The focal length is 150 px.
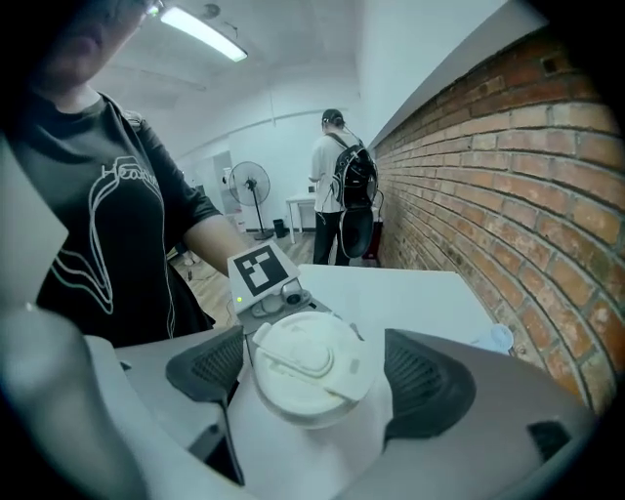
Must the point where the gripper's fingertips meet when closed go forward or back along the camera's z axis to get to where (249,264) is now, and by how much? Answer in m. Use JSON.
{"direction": "forward", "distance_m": 0.057}

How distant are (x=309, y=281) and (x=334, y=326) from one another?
1.082 ft

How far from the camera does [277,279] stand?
167mm

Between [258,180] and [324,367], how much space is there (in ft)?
9.414

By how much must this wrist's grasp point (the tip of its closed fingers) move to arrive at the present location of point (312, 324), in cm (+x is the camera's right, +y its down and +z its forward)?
(0.6, 0.7, 1.2)

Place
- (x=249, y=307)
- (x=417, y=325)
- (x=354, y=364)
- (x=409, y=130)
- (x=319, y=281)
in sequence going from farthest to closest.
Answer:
(x=409, y=130) > (x=319, y=281) > (x=417, y=325) > (x=249, y=307) > (x=354, y=364)

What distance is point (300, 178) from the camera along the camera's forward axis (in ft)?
7.612

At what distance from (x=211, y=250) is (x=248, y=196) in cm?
279.2

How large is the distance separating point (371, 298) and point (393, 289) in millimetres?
76

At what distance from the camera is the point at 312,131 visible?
1.898 metres

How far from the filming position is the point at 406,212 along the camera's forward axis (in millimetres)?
899

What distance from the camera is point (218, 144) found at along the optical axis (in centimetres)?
218.8

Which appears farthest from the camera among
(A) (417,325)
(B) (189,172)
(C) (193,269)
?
(B) (189,172)

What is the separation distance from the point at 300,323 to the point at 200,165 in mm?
3920

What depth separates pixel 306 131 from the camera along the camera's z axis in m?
1.910

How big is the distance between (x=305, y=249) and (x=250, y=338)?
2052 millimetres

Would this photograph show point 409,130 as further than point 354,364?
Yes

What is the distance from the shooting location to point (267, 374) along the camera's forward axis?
95mm

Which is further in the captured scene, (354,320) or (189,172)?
(189,172)

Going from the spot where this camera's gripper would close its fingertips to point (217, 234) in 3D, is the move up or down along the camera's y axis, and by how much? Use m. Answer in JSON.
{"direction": "up", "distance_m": 0.087}

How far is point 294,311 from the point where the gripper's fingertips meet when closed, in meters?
0.068

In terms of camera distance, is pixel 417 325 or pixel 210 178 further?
pixel 210 178

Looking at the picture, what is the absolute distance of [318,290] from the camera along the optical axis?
40.8 centimetres

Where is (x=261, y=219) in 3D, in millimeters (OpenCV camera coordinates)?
(-1048, -707, 2860)

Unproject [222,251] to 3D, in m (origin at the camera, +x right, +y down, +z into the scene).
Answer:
(-0.160, -0.004, 0.237)

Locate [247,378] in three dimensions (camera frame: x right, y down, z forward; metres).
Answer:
(-0.119, 0.228, 0.209)

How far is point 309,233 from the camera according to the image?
270.1 centimetres
